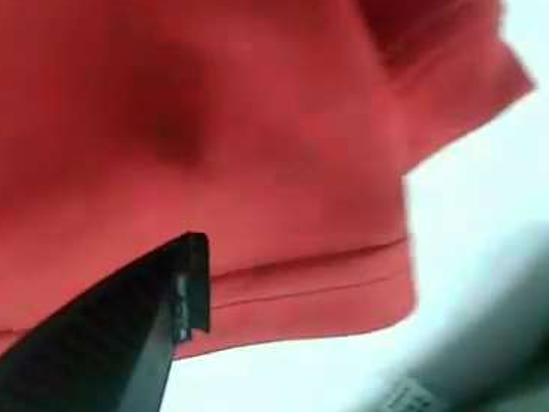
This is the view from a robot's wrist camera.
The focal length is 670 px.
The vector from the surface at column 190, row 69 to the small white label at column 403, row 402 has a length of 12 cm.
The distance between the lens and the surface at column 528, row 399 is 18 cm.
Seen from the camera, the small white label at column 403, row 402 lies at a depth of 20 cm.
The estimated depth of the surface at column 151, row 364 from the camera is 11 cm.
